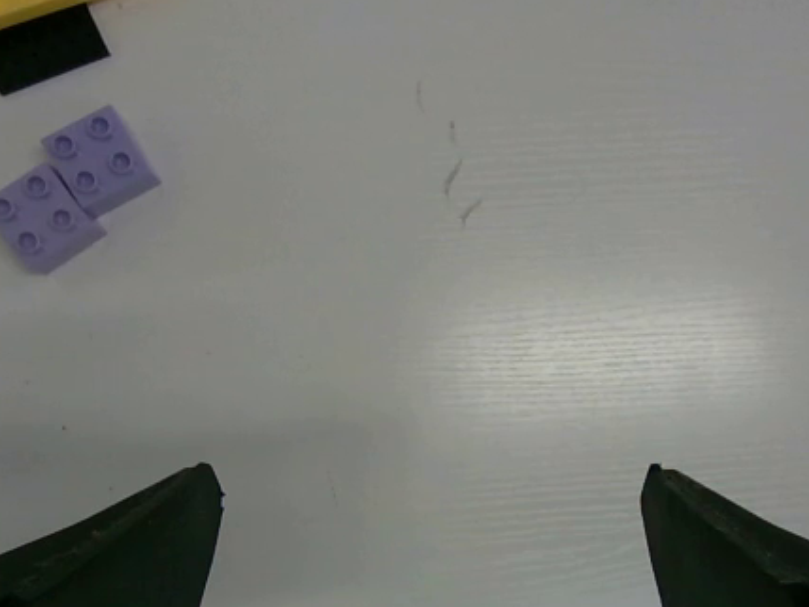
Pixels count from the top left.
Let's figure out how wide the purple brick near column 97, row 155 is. ~32 mm.
